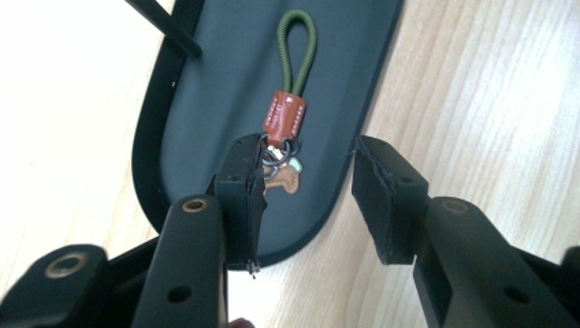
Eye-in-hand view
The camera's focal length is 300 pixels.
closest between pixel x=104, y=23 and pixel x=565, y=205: pixel x=565, y=205
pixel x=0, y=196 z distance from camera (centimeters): 25.7
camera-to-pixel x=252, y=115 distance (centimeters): 23.5
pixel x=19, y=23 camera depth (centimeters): 25.3
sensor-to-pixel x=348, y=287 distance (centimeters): 23.0
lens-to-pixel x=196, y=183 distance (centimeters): 24.0
